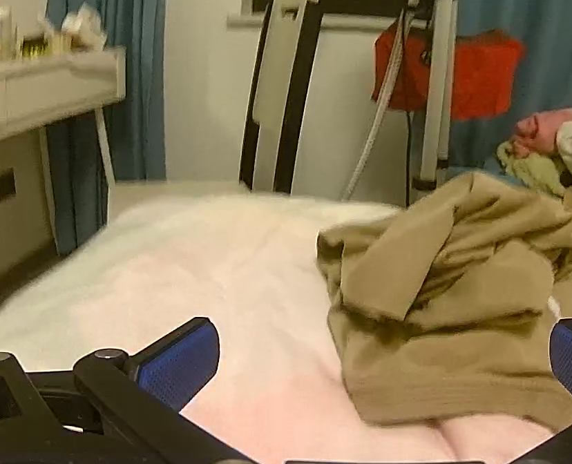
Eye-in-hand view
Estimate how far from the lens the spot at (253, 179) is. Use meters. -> 1.41
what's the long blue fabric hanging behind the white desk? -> a curtain
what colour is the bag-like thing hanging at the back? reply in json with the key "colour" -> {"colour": "red"}
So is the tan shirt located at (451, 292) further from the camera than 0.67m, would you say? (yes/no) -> no
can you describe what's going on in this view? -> a crumpled piece of clothing is lying on a pale bed, with the gripper's fingers visible at the bottom edges. behind the bed there's a tall metal frame, some curtains and a small pile of fabric on the right. a desk with a few things on it stands off to the left.
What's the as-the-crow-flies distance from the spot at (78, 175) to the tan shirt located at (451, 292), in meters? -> 1.75
